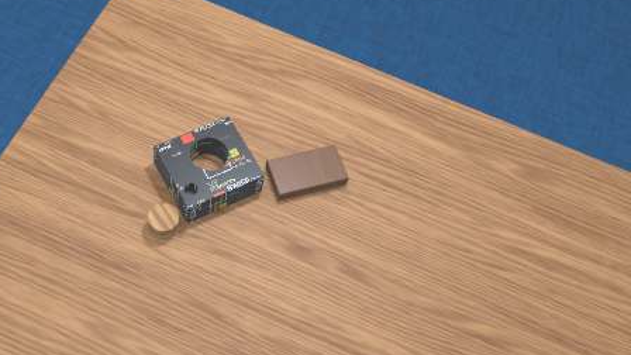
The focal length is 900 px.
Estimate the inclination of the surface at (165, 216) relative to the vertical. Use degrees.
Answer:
90 degrees
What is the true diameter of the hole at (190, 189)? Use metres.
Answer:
0.015 meters
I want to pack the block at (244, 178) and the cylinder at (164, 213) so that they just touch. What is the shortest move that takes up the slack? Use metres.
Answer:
0.008 meters
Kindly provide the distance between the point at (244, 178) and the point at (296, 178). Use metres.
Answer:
0.065 meters
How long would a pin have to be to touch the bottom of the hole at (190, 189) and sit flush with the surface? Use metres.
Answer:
0.013 meters
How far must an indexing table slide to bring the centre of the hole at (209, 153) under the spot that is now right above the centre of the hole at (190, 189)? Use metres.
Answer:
0.049 meters
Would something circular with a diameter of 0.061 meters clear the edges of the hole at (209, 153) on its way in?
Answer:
nope
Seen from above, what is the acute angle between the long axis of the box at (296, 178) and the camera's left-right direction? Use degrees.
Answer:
20 degrees
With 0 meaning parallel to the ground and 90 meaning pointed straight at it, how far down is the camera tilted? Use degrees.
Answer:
59 degrees
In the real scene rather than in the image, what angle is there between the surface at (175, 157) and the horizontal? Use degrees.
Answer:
0 degrees
